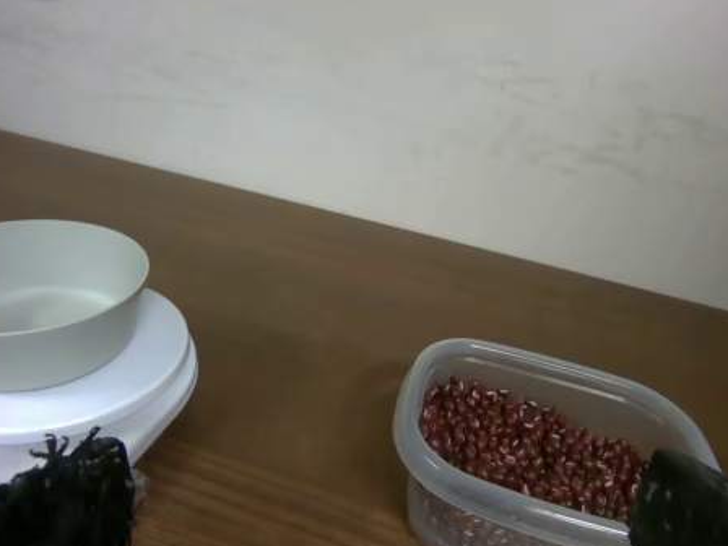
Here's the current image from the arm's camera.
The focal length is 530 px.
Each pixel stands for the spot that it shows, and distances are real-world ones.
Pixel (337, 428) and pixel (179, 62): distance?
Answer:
Roughly 47.9 cm.
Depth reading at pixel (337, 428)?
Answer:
Roughly 34.0 cm.
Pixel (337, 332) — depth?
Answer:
Roughly 43.1 cm.
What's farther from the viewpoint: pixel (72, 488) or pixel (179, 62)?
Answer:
Pixel (179, 62).
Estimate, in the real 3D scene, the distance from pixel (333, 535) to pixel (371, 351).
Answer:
Roughly 16.2 cm.
